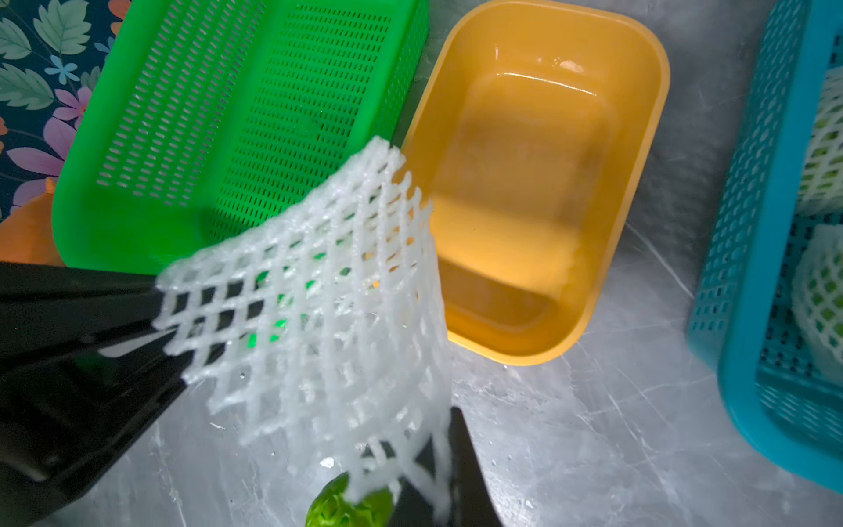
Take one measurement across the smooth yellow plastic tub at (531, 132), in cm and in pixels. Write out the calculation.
Physical size ≈ 16.4 cm
Edges: (407, 137), (628, 211)
Apparent size = √((628 − 407)² + (211 − 137)²) = 233 px
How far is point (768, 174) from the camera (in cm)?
14.6
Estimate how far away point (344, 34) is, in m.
0.34
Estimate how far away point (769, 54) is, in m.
0.22
